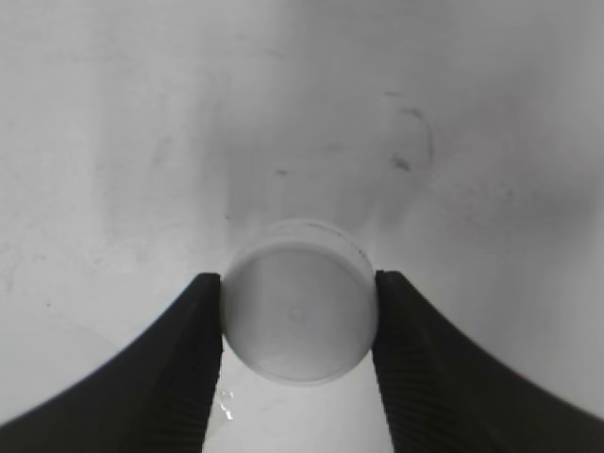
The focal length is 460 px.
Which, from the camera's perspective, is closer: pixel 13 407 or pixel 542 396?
pixel 542 396

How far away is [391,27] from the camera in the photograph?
0.123 metres

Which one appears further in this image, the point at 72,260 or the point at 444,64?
the point at 72,260

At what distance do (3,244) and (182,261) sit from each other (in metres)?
0.059

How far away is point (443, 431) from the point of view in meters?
0.069

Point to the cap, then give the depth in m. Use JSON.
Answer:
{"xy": [297, 302], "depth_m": 0.106}

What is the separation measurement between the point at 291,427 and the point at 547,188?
0.117 metres

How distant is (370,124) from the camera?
0.131m

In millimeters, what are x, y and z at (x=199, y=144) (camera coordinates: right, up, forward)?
(-31, 19, 136)

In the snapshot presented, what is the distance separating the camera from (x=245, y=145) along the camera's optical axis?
13.5 cm

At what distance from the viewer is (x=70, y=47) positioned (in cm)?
13.0

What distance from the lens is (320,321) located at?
0.107 metres

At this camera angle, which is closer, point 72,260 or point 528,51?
point 528,51

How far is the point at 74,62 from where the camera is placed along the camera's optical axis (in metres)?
0.131

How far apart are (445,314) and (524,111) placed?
66 mm

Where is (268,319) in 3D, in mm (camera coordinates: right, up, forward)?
(-8, -26, 108)

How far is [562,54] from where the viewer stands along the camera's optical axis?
0.122 meters

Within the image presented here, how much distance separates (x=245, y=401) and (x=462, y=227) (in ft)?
0.315
